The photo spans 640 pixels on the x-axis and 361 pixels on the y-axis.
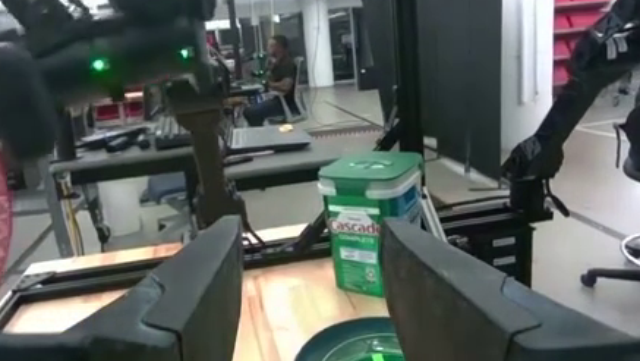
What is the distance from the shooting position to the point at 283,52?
16.453 ft

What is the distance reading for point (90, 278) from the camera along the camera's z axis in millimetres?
832

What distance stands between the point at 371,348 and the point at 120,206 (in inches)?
122.74

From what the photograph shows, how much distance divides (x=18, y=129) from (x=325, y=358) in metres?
0.437

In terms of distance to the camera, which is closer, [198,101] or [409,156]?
[198,101]

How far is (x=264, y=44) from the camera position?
5.106 metres

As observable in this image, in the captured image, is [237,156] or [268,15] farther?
[268,15]

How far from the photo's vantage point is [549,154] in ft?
3.034

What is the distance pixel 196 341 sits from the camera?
0.210 ft

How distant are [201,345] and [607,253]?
302.8cm

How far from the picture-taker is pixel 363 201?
0.708m

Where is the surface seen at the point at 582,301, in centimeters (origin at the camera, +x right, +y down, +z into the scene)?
(115.2, 53.1, 225.8)

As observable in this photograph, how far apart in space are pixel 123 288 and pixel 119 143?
58.7cm

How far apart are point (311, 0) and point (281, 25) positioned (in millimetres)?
422

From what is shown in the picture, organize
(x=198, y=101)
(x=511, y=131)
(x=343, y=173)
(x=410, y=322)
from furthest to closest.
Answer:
(x=511, y=131), (x=343, y=173), (x=198, y=101), (x=410, y=322)

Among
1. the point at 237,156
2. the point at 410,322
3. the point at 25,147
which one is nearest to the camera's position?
the point at 410,322

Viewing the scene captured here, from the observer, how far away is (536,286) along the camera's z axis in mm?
2399

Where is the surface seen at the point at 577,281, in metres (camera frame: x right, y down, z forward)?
(1.224, 0.476, 2.434)

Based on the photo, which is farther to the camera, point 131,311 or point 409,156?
point 409,156

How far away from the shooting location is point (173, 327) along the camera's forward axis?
58 mm

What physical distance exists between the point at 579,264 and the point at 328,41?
3.541m

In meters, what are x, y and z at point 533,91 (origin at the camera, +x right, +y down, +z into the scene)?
(1.752, -0.739, 4.076)

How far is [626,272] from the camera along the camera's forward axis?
2.278 meters
